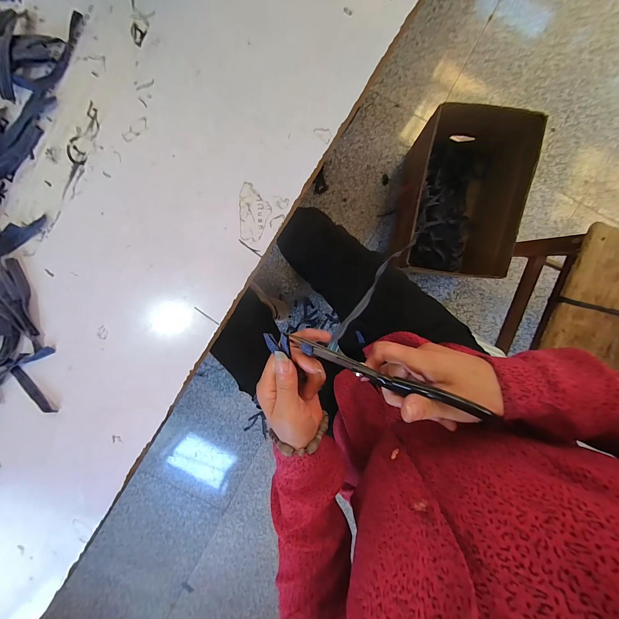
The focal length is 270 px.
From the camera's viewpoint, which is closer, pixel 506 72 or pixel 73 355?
pixel 73 355

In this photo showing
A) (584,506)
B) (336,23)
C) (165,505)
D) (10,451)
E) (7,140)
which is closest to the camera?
(584,506)

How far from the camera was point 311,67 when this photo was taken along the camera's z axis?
263 millimetres

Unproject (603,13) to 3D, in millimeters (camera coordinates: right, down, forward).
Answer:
(971, -978, 894)

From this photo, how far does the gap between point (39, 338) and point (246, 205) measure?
11.36 inches

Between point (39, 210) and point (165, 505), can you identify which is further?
point (165, 505)

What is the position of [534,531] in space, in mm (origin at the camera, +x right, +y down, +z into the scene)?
(141, 139, 169)

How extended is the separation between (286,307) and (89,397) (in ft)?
2.42

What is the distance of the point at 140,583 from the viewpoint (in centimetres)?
132.8

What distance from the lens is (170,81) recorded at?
272 mm

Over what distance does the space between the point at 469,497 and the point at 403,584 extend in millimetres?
76

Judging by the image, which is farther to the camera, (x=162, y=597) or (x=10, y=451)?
(x=162, y=597)

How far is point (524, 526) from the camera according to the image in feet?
0.57

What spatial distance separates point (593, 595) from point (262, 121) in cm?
41.1

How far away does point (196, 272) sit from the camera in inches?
11.71

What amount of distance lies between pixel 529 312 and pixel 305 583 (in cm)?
120.2

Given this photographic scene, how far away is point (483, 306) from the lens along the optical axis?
1.05 meters

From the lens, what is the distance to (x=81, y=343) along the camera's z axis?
315mm

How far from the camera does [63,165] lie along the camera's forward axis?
0.29 meters

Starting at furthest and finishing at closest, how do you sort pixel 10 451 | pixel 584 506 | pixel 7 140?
1. pixel 10 451
2. pixel 7 140
3. pixel 584 506

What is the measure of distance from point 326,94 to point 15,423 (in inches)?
20.47

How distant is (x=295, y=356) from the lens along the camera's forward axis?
0.853 ft

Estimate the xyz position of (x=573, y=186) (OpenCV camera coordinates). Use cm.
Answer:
(96.6, -44.9, 98.9)
